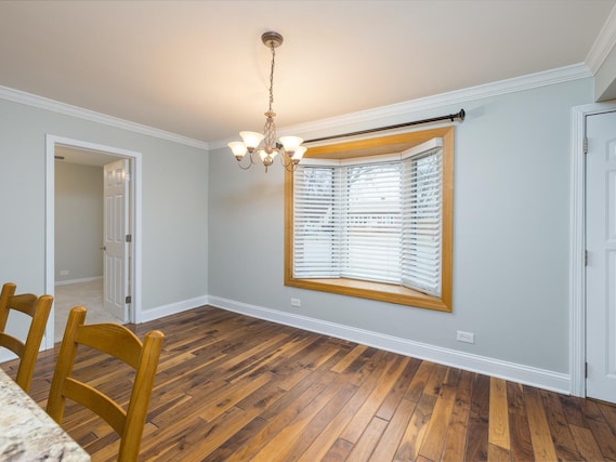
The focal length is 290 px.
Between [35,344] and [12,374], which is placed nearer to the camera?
[35,344]

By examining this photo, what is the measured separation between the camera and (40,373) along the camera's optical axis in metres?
2.52

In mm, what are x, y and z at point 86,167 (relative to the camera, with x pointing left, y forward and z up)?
(4820, 6389, 1385)

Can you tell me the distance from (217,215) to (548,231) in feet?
12.7

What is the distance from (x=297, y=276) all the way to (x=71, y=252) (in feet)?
18.0

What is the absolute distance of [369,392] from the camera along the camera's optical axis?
2.32 metres

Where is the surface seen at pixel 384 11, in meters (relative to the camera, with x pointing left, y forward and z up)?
(-0.44, 1.68, 1.25)

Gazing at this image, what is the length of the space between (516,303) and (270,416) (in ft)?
7.08

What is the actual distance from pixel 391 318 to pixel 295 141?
6.77 ft

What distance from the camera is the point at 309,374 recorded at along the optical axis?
2.57 meters

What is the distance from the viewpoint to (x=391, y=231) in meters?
3.47

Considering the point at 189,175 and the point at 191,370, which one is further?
the point at 189,175

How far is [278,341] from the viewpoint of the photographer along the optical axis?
3267mm

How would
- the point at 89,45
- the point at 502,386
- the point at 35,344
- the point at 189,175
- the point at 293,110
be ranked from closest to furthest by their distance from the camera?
the point at 35,344
the point at 89,45
the point at 502,386
the point at 293,110
the point at 189,175

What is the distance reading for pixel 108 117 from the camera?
337 cm

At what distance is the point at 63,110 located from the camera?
3.04 m

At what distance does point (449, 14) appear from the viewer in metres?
1.70

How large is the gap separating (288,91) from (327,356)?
8.35ft

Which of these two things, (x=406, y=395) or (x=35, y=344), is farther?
(x=406, y=395)

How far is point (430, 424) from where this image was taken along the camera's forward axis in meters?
1.95

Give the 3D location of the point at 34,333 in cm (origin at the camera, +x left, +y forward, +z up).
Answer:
(106, 114, -40)

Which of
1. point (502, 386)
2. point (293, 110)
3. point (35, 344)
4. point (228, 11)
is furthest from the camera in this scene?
point (293, 110)

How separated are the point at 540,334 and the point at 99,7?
3763mm
